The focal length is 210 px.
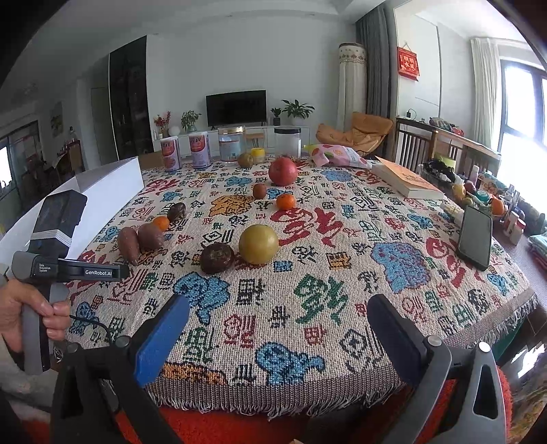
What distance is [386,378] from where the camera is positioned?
0.138m

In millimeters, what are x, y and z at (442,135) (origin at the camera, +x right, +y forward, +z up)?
(1549, 1336, 932)

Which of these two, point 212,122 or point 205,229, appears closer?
point 205,229

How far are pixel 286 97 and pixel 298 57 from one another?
0.689 metres

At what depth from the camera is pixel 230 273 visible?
0.256 meters

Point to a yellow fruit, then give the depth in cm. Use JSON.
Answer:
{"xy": [258, 244], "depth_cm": 24.9}

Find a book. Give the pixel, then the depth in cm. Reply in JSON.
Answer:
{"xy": [407, 179], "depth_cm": 45.9}

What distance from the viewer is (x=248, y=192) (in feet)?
1.514

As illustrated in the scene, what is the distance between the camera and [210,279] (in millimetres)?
248

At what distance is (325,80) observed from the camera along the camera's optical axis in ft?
7.846

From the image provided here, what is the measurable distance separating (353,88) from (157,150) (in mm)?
3008

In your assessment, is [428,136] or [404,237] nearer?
[404,237]

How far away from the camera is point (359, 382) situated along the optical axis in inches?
5.53

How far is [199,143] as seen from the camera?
0.596 m

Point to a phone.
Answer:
(476, 237)

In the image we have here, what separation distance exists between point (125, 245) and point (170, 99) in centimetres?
333.1

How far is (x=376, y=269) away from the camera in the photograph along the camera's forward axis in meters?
0.254

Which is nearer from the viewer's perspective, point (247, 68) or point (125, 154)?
point (247, 68)

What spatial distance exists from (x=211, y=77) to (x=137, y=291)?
3259 millimetres

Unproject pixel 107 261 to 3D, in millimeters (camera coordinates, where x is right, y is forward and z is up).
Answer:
(-283, 267, -45)
